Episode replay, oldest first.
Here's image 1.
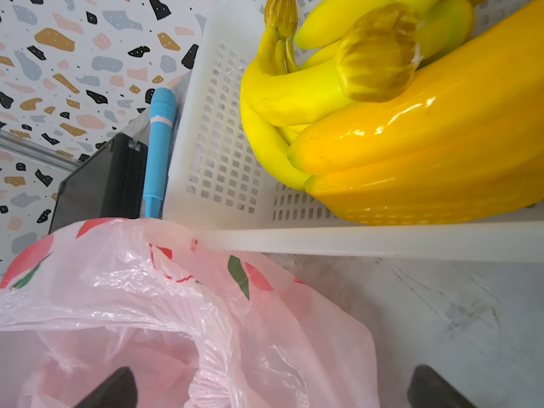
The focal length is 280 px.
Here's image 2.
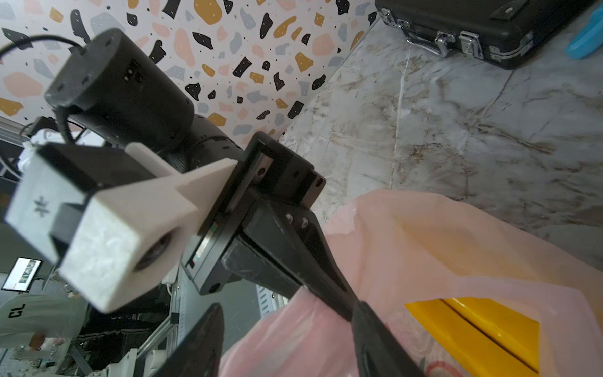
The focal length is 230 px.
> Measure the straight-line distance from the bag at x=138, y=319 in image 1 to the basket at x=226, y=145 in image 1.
Approximately 7.0 inches
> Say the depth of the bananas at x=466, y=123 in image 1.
Approximately 5.6 inches
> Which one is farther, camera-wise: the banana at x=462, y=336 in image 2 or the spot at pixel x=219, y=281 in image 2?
The banana at x=462, y=336 in image 2
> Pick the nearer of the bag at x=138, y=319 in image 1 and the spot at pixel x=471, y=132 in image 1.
The spot at pixel x=471, y=132 in image 1
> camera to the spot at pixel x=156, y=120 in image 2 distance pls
Approximately 5.6 inches
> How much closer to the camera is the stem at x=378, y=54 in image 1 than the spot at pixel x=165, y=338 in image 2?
23.5 inches
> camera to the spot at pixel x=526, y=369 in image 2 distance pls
Approximately 7.6 inches
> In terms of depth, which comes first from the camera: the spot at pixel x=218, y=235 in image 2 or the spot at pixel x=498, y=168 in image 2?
The spot at pixel x=218, y=235 in image 2
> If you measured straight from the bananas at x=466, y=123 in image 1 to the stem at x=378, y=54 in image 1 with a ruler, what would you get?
Approximately 2.3 inches
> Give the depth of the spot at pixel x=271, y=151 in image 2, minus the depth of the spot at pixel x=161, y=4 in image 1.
-13.5 inches
